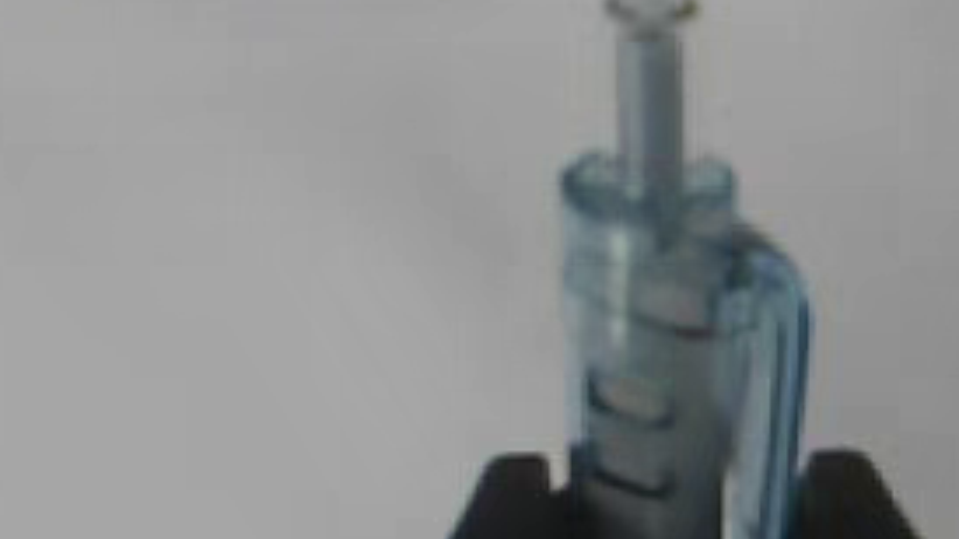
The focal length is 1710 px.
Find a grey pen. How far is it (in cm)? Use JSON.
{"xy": [687, 313], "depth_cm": 10.2}
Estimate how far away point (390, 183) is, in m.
0.24
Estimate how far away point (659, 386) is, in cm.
10.3
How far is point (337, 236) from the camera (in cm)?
24.0
